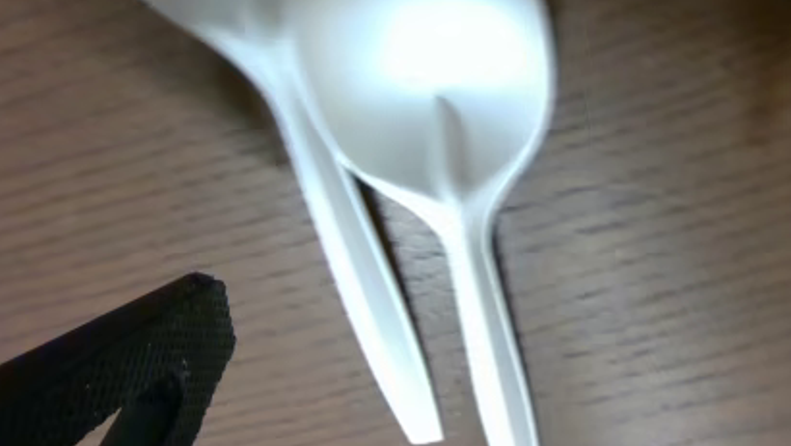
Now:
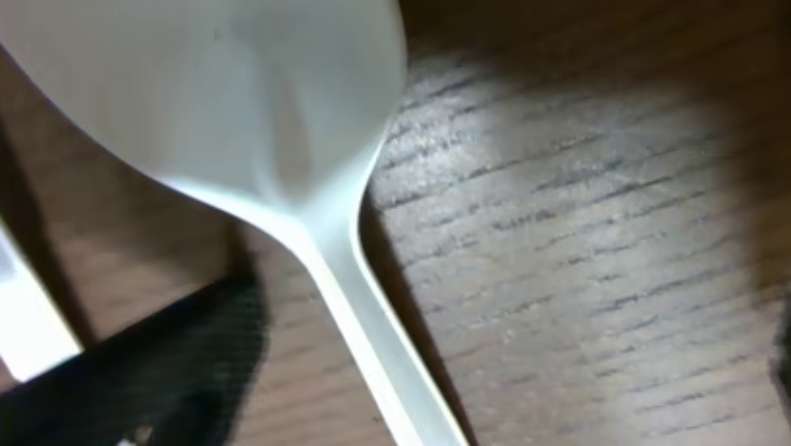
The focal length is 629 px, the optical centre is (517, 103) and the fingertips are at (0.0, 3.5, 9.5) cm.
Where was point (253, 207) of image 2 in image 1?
[425, 202]
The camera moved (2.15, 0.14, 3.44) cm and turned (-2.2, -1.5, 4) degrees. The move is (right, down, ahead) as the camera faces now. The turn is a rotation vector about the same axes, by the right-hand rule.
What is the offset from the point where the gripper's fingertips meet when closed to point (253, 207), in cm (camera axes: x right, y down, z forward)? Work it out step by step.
Same point in image 1: (425, 202)
Lens distortion: small
Without the rotation = (425, 202) rotated by (2.2, 1.5, -4) degrees = (448, 183)
Shift in x = 448 - 253 = 195 px
Pixels from centre = 448 - 517 = -69 px
Depth = (focal length * move right - pixels from centre * move ahead) / shift = (629 * 2.15 - (-69) * 3.44) / 195 = (1352.35 - (-237.36)) / 195 = 1589.71 / 195 = 8.2 cm
Right of the camera = (x - centre x) * depth / focal length = (253 - 517) * 8.2 / 629 = -3.4 cm
Down from the camera = (y - centre y) * depth / focal length = (207 - 103) * 8.2 / 629 = 1.4 cm
Offset = (right, down, depth) - fingertips = (-3.4, 1.4, 8.2) - (0.0, 3.5, 9.5) = (-3.4, -2.1, -1.3) cm
Is that point where the fingertips would close? no
